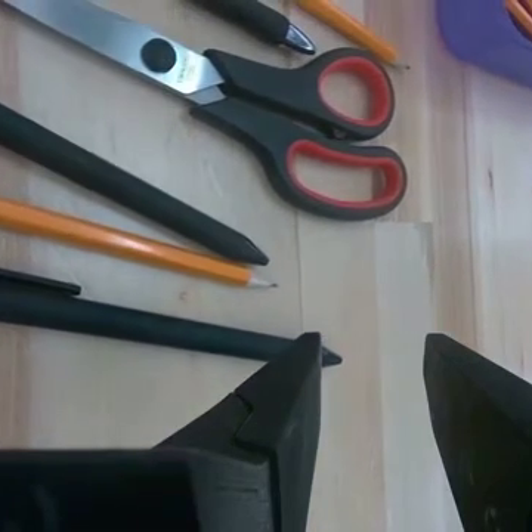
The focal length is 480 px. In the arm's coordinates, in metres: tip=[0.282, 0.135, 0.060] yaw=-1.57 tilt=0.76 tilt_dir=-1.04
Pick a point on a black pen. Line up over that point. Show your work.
Black pen: pixel (92, 319)
Spot straight below the gripper: (223, 322)
Error right in the picture ~ -0.043 m
Error up in the picture ~ 0.003 m
Picture right, in the arm's axes = (cos(yaw), sin(yaw)) = (cos(-1.57), sin(-1.57)) = (0.001, -1.000)
Picture up, in the arm's axes = (-sin(yaw), cos(yaw)) = (1.000, 0.001)
Move = error right * picture right + error up * picture up = -0.043 * (0.001, -1.000) + 0.003 * (1.000, 0.001) = (0.003, 0.043) m
New position = tip + move = (0.282, 0.135) + (0.003, 0.043) = (0.285, 0.178) m
Distance to move = sqrt(0.003**2 + 0.043**2) = 0.043 m
Lined up before moving (within 0.02 m)? 0.043 >= 0.02, so no
